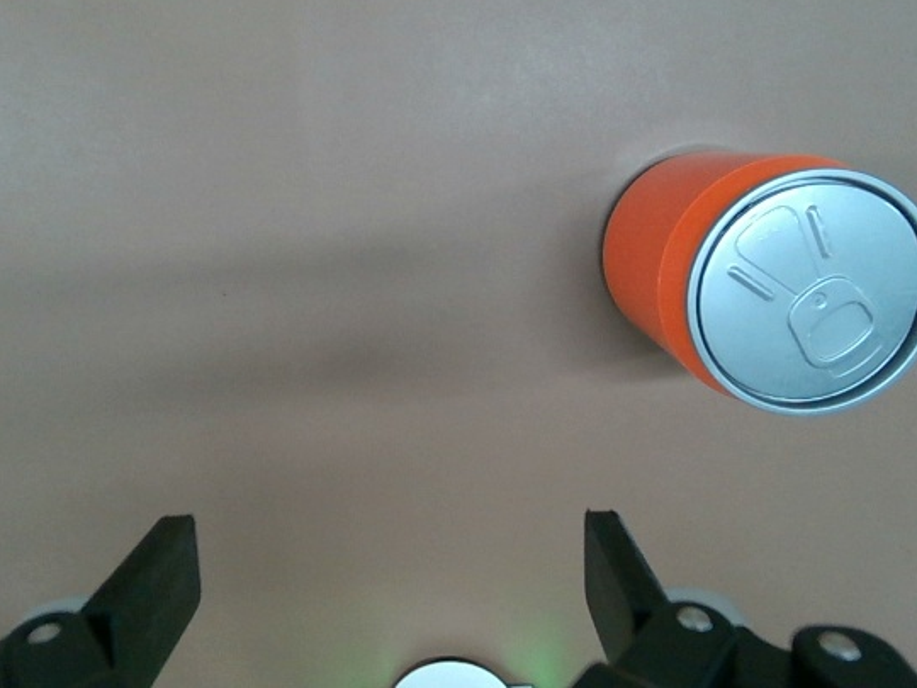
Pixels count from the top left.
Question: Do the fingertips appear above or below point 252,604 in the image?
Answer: above

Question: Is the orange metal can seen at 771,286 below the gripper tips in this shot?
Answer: no

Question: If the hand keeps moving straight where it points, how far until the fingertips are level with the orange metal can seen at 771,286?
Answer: about 26.3 cm

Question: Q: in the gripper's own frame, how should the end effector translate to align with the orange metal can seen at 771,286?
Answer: right: 23.2 cm / up: 2.7 cm

